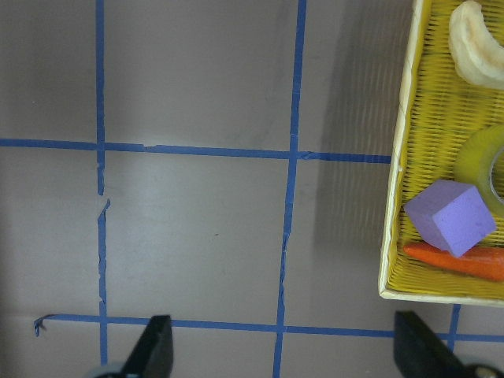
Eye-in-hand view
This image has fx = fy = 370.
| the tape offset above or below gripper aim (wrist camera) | 0.072 m up |
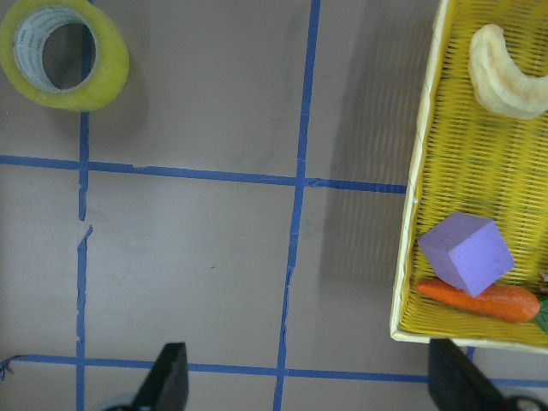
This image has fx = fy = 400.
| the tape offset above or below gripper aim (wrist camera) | 0.215 m up |
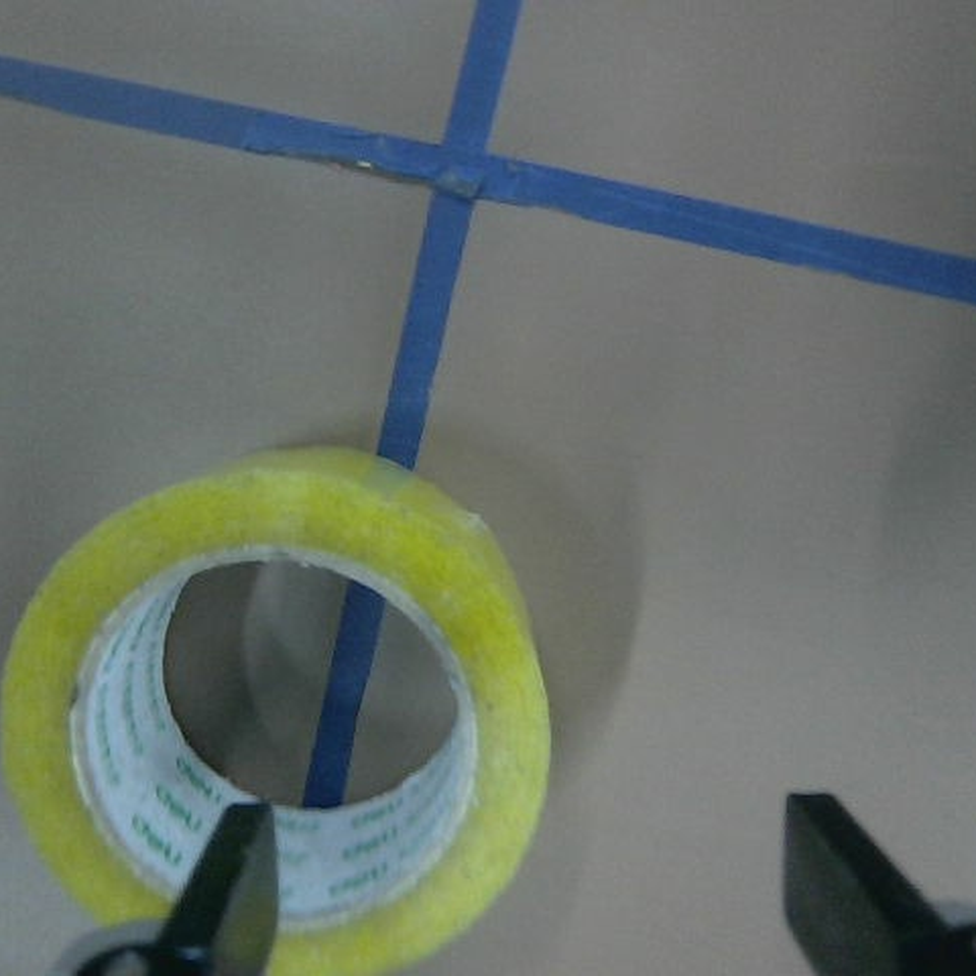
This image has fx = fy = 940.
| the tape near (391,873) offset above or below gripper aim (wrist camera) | 0.026 m down |
